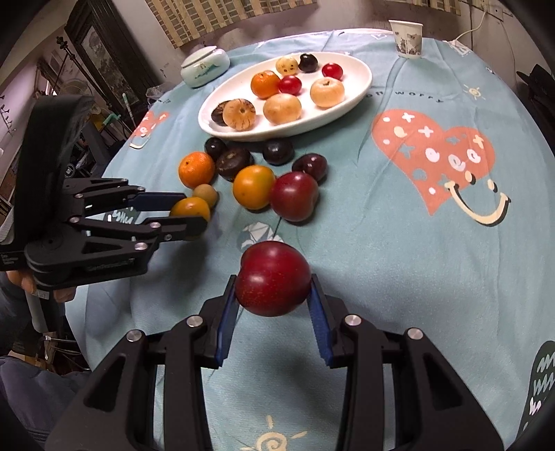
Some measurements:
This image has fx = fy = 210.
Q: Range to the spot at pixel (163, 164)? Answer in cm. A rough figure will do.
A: Its depth is about 30 cm.
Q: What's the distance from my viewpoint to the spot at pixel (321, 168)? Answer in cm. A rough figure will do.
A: Somewhere near 17 cm.
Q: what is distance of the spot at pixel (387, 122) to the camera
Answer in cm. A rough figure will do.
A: Close to 19 cm.
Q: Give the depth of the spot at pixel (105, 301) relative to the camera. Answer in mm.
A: Looks like 211 mm.
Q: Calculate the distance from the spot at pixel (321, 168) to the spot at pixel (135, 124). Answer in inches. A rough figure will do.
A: It's about 74 in.
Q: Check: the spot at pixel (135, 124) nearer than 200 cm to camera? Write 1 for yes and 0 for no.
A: 1
